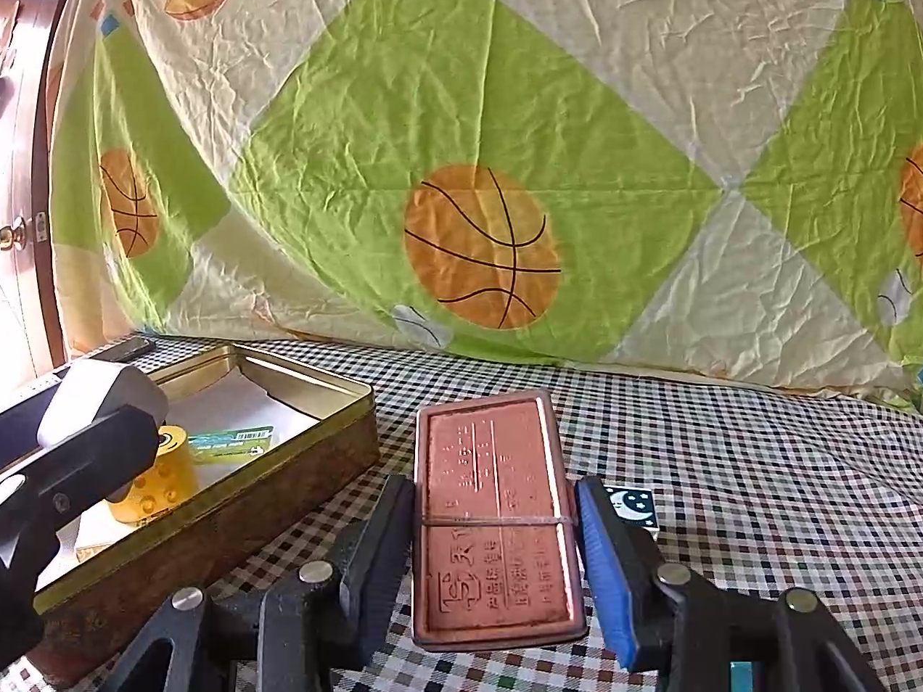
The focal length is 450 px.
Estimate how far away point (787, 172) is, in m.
0.339
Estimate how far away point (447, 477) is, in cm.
11.9
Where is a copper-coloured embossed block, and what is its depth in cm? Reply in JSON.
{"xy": [495, 561], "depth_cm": 10.1}
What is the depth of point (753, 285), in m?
0.387
